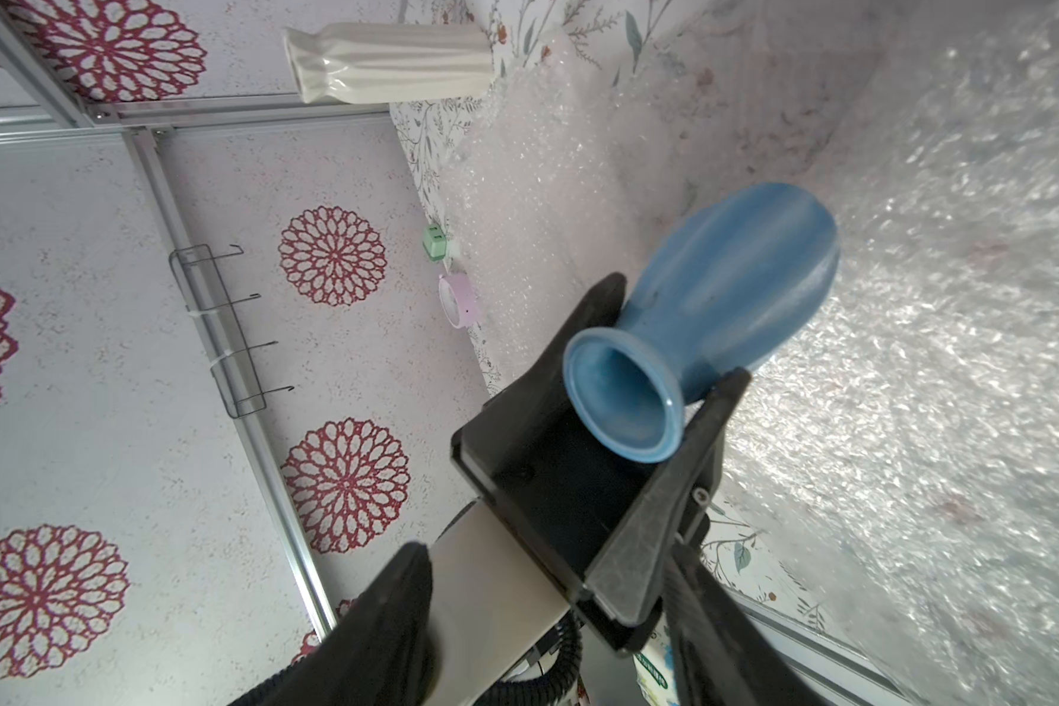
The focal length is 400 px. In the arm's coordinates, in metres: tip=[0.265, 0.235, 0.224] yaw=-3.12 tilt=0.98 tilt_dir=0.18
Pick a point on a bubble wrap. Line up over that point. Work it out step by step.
Bubble wrap: pixel (923, 467)
Spot straight below the gripper: (668, 483)
Offset right in the picture ≈ 0.036 m
Offset up in the picture ≈ -0.074 m (measured parallel to the ground, though from here the point appears above the landing spot)
Picture right, in the arm's axes = (cos(yaw), sin(yaw)) = (cos(-3.12), sin(-3.12)) = (-1.000, -0.022)
Picture up, in the arm's axes = (-sin(yaw), cos(yaw)) = (0.022, -1.000)
Move = offset right * picture right + offset up * picture up = 0.036 * (-1.000, -0.022) + (-0.074) * (0.022, -1.000) = (-0.038, 0.073) m
New position = tip + move = (0.265, 0.235) + (-0.038, 0.073) = (0.227, 0.308) m
Distance to move = sqrt((-0.038)^2 + 0.073^2) = 0.082 m
Lined up before moving (within 0.02 m)? 0.082 >= 0.02, so no
